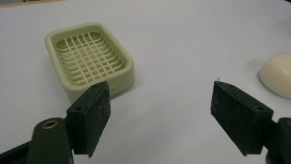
### In three-dimensional space, how far apart are the green soap dish at pixel x=90, y=58 and point x=113, y=73? Don't use digits.
fifty-five millimetres

### Tell me the distance between the camera and point x=122, y=145. Don't use digits.
one hundred forty-seven millimetres

### How far does point x=240, y=44 lie from the point of view of this shot? Don't use digits.
two hundred seventy-nine millimetres

